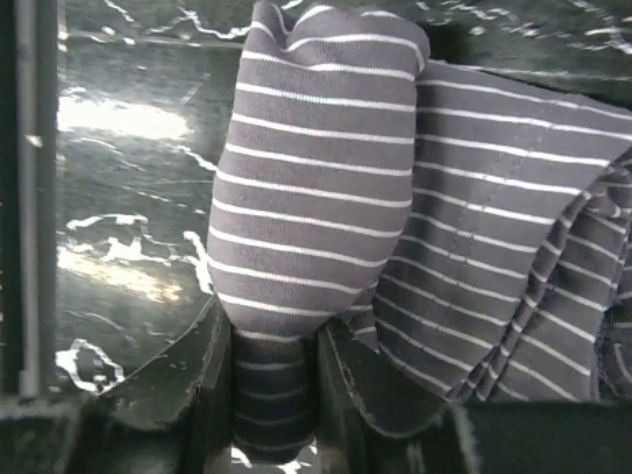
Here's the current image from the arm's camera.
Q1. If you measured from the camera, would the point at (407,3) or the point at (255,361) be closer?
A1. the point at (255,361)

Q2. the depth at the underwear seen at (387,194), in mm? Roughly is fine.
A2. around 112 millimeters

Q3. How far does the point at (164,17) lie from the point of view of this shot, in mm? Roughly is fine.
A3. around 177 millimeters

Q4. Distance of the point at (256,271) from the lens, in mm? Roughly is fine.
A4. around 113 millimeters

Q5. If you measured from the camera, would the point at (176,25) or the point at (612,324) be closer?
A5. the point at (612,324)

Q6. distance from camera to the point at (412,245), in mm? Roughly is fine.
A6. around 132 millimeters

